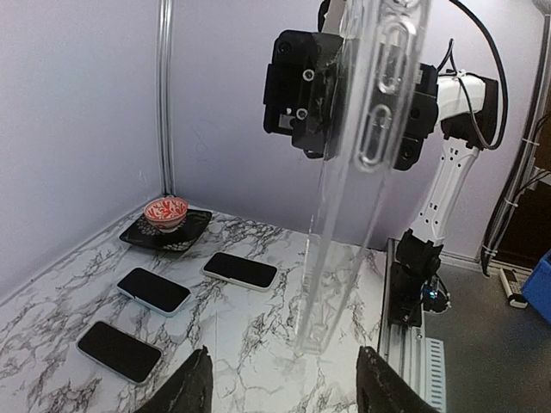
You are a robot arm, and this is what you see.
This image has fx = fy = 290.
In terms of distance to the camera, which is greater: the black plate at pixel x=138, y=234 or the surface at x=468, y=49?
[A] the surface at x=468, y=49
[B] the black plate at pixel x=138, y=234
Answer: B
